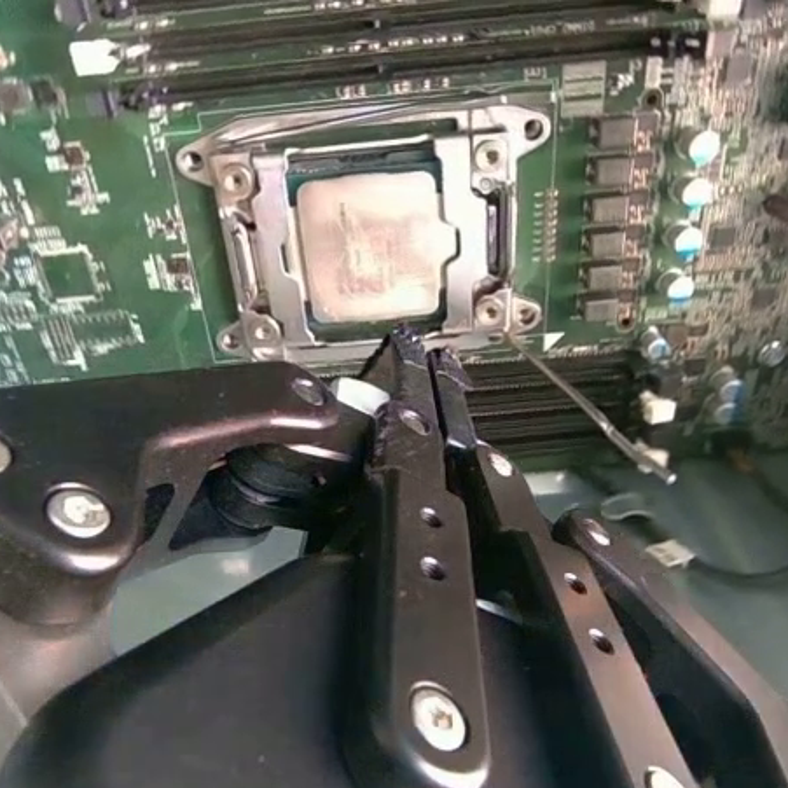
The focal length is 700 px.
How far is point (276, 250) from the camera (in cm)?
19.9
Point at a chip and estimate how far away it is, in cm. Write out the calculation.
Location: (378, 243)
Opposite edges: (303, 255), (456, 238)
Span in pixels = sqrt((456 - 303)**2 + (255 - 238)**2) = 154 px
Physical span ~ 4.4 cm
Distance = focal length * physical span / span in pixels = 700 * 4.4 / 154 = 20.0 cm
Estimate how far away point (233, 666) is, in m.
0.065
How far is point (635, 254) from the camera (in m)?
0.207
